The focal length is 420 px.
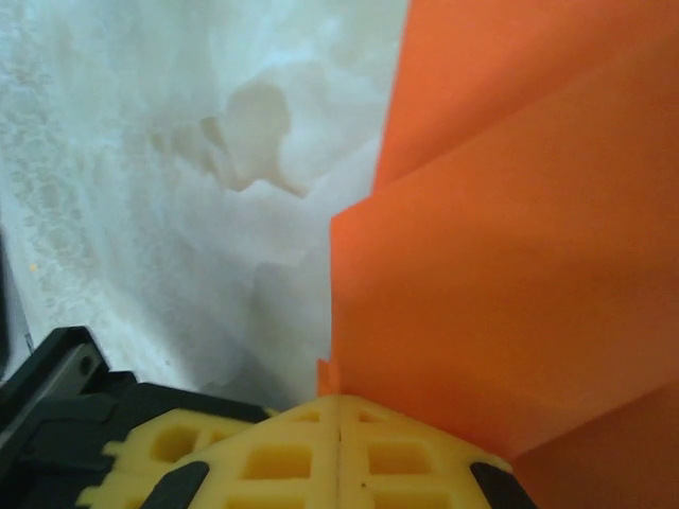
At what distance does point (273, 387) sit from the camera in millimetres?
129

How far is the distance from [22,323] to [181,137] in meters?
0.574

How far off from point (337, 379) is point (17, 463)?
0.241 ft

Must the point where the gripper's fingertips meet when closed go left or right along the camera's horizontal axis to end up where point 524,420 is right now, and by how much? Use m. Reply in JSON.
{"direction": "right", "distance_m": 0.030}

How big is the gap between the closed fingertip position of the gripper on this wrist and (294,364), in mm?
28

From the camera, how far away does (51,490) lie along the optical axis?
90 millimetres

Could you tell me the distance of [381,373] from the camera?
88 mm

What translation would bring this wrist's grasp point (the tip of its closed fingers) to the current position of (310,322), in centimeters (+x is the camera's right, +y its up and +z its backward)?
(-0.8, 1.9, -1.5)

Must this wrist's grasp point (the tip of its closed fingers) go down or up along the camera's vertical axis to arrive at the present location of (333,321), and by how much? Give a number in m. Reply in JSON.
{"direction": "up", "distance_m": 0.021}

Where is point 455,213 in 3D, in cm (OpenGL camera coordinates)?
(1.9, 0.7, -6.8)

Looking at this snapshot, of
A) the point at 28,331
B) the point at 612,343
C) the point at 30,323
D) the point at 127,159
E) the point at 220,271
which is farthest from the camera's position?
the point at 28,331

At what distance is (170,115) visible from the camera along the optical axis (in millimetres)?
130

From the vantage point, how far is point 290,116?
0.305 feet

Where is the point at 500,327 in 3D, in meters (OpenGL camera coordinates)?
(0.026, -0.011, -0.068)

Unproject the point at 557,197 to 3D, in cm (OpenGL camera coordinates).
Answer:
(3.0, 0.9, -5.8)

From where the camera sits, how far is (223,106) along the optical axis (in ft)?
0.359

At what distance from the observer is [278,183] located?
0.335 ft

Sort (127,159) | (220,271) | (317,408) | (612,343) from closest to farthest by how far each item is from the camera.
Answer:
(612,343) → (317,408) → (220,271) → (127,159)

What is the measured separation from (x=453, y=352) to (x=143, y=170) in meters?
0.133

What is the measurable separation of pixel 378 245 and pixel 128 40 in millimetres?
119

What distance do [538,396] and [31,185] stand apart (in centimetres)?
35.0

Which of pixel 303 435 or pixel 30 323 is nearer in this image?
pixel 303 435

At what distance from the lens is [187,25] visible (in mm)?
112

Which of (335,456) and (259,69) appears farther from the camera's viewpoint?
(259,69)

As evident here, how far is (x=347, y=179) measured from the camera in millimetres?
86

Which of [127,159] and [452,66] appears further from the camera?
[127,159]

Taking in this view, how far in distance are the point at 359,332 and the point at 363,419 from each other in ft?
0.058
